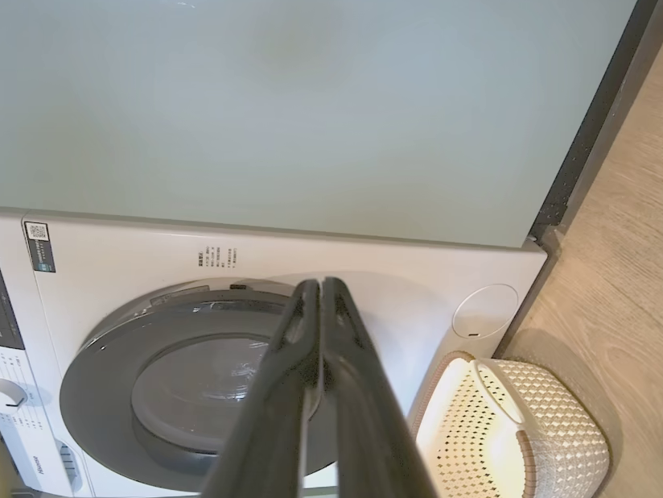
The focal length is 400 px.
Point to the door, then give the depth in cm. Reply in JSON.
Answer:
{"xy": [109, 370], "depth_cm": 53.9}

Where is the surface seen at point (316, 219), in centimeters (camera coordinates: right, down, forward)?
(-2.0, -3.6, 48.2)

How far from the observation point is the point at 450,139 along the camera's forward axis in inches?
18.11

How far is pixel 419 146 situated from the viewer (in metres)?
0.458

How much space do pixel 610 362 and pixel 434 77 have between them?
0.422m

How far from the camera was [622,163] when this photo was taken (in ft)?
1.688

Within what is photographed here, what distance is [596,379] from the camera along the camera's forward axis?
525 millimetres

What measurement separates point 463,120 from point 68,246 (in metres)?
0.475

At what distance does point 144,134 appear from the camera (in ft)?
1.300

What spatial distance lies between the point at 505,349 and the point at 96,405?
66.3cm

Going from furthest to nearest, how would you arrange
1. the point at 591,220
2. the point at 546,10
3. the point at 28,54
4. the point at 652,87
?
the point at 591,220
the point at 652,87
the point at 546,10
the point at 28,54

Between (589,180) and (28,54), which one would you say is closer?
(28,54)

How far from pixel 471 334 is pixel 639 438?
24.6cm

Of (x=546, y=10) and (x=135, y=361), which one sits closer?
(x=546, y=10)

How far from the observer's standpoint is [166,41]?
14.09 inches

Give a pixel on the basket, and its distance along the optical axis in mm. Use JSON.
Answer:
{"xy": [568, 435], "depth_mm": 476}

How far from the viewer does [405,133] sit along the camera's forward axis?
0.447 meters

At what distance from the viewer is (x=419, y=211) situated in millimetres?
504

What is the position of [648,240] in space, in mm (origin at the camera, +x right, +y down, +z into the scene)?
(382, -10, 472)
